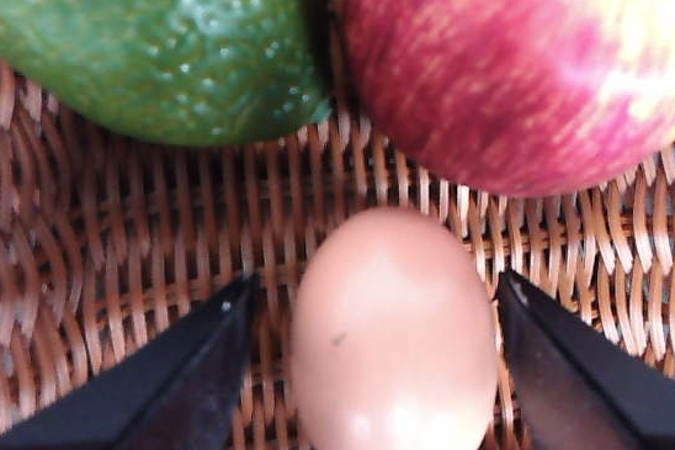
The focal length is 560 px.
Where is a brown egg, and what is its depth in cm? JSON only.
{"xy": [393, 332], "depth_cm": 10.3}
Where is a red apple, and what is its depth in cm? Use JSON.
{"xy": [554, 15], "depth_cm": 7.2}
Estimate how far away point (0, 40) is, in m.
0.084
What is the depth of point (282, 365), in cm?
14.0
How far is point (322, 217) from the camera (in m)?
0.138
